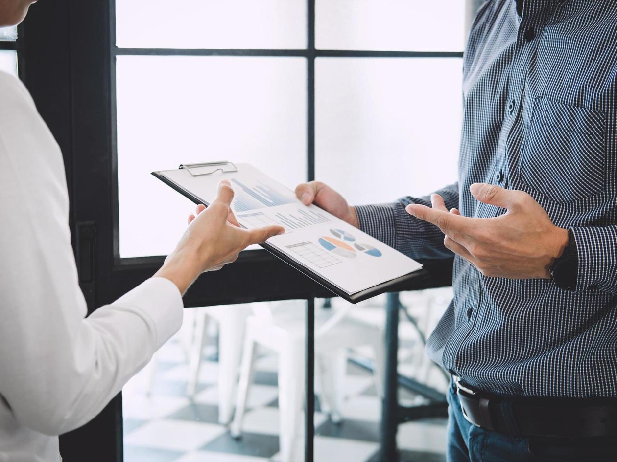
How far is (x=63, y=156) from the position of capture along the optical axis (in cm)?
115

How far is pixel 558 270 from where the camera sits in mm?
937

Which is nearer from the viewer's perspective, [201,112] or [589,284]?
[589,284]

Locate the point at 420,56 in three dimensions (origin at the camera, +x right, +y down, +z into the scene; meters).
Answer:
(0.27, -0.42, 1.47)

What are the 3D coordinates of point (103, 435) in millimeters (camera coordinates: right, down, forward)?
(-430, 429, 1274)

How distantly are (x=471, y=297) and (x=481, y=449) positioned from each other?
0.91 feet

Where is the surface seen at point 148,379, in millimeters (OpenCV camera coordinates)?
(-361, 334, 1369)

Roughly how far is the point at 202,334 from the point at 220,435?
258 millimetres

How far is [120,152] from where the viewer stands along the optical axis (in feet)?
4.10

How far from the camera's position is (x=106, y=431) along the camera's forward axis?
1.28 metres

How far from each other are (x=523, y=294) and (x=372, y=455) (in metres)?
0.72

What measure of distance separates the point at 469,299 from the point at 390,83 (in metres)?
0.58

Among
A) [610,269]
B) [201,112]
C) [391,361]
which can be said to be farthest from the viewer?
[391,361]

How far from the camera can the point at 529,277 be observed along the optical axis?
97cm

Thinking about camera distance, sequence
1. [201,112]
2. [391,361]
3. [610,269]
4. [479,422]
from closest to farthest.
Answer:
1. [610,269]
2. [479,422]
3. [201,112]
4. [391,361]

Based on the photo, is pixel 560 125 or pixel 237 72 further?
pixel 237 72

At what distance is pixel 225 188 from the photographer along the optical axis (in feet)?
3.06

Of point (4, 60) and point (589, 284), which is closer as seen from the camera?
point (589, 284)

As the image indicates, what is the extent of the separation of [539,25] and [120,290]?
0.95 metres

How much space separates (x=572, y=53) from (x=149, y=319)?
0.82 m

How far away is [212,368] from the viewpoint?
1399 millimetres

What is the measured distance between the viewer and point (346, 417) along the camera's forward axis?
1.54m

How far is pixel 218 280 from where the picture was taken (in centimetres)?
130
